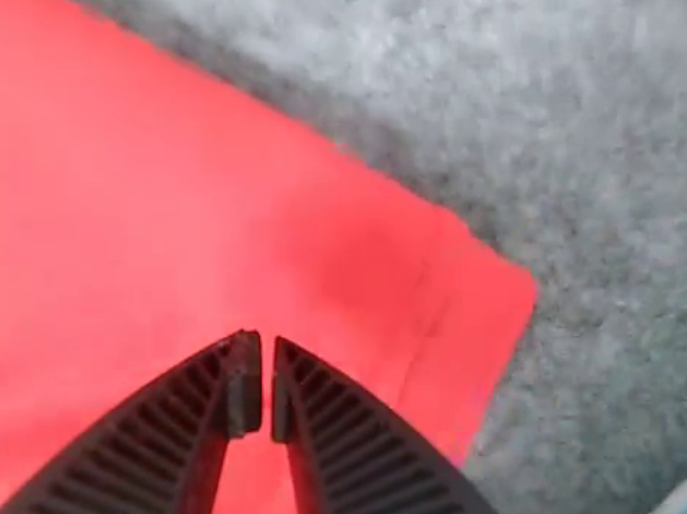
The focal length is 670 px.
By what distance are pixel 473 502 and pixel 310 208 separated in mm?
69

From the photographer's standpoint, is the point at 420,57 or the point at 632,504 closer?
the point at 420,57

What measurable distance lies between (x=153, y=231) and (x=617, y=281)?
0.107m

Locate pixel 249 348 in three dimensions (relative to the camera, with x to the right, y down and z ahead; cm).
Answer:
(-1.7, 1.7, 12.1)

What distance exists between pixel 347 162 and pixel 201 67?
0.115 ft

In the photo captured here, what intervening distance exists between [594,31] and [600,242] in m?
0.047

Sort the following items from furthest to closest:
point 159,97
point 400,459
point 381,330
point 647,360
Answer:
point 647,360
point 381,330
point 159,97
point 400,459

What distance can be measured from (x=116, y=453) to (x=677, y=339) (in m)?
0.136

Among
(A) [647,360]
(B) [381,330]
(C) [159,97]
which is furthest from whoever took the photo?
(A) [647,360]

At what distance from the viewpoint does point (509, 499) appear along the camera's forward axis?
184mm

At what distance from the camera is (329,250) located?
0.466ft

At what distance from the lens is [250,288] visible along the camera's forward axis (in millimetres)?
143

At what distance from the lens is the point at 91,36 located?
125 millimetres

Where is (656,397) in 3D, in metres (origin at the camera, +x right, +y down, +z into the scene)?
(0.079, 0.035, 0.175)

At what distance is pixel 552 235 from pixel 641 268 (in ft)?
0.078

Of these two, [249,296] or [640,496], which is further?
[640,496]

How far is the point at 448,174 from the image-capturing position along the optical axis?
5.82 inches

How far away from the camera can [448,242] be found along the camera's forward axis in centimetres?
14.7

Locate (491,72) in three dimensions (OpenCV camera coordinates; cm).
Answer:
(3.1, -3.8, 14.0)

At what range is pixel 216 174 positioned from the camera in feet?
0.441

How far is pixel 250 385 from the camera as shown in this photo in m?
0.116

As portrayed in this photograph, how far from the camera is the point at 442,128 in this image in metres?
0.144

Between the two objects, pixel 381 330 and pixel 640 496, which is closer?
pixel 381 330
